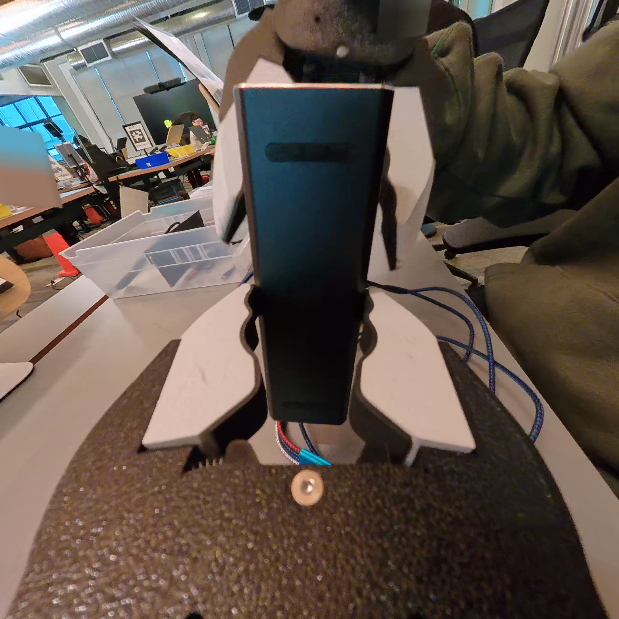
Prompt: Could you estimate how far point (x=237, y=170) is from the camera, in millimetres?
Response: Depth: 117 millimetres.

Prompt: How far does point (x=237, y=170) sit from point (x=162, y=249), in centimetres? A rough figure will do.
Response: I get 34 centimetres.

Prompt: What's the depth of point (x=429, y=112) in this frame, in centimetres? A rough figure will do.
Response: It's roughly 13 centimetres from the lens.

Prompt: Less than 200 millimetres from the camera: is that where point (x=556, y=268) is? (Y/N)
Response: N.

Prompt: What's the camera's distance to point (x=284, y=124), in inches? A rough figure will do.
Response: About 3 inches from the camera.

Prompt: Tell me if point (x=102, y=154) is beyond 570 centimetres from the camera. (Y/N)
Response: N.

